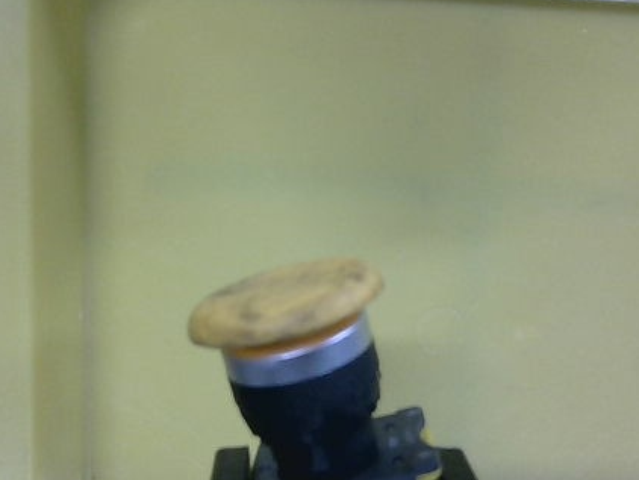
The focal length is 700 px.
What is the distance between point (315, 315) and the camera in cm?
13.2

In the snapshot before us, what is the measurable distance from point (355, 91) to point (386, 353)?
0.278ft

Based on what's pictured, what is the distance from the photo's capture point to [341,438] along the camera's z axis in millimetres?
135

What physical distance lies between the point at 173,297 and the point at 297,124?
6.6 cm

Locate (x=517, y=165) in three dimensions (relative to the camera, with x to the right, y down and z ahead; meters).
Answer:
(0.063, -0.024, 0.224)

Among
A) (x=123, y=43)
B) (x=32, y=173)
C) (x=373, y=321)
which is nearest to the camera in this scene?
(x=32, y=173)

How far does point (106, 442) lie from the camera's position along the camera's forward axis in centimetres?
22.4

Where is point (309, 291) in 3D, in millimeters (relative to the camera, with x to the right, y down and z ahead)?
(-2, 10, 139)

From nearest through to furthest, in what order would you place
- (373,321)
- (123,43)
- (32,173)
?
(32,173) → (123,43) → (373,321)

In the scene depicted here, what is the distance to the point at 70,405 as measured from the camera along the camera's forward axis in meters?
0.209

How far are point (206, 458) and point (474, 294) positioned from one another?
0.337 ft

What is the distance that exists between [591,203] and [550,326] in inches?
1.67

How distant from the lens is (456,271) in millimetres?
228

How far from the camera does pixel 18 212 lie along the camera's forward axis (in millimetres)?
183

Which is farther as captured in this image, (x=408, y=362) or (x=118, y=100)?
(x=408, y=362)

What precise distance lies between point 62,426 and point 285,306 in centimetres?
10.9

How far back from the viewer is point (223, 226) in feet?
0.710

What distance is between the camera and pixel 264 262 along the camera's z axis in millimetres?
220

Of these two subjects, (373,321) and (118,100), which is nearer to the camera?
(118,100)

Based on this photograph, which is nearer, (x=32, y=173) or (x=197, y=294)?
(x=32, y=173)

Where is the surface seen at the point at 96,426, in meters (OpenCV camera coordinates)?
(-0.072, 0.060, 0.222)

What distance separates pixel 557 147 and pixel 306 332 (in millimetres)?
131

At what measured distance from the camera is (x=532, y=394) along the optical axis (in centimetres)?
23.9
